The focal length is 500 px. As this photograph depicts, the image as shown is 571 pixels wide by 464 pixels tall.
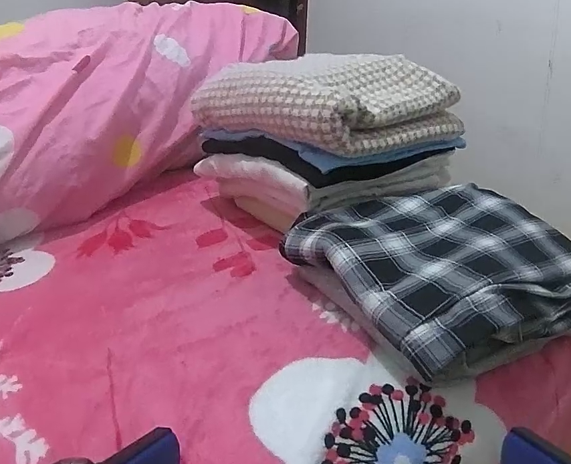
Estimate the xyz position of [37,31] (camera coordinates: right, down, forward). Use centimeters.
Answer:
(-37.3, -31.2, 64.0)

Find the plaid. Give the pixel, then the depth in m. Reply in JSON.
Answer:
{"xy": [442, 273], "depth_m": 0.418}

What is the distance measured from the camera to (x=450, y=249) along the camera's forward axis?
44.9cm

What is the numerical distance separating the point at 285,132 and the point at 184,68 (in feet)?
1.07

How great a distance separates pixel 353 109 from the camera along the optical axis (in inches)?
19.26

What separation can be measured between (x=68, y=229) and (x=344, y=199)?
0.37 m

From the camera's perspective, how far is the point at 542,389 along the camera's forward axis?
0.45 meters

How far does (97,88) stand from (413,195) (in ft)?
1.48

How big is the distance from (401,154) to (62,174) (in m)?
0.42

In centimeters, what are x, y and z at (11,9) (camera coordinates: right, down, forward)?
(-137.9, -116.4, 205.8)

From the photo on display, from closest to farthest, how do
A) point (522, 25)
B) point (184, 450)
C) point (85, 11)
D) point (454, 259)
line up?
point (184, 450) < point (454, 259) < point (85, 11) < point (522, 25)

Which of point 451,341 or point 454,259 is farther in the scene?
point 454,259

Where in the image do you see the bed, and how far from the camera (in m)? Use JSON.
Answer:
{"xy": [82, 327], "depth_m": 0.413}

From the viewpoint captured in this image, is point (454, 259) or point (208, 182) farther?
point (208, 182)

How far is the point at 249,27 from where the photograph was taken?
35.88 inches

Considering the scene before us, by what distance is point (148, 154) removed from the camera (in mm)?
717

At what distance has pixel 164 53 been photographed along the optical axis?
754 mm

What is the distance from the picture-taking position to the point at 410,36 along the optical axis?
66.89 inches

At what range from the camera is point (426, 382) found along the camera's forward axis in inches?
15.95
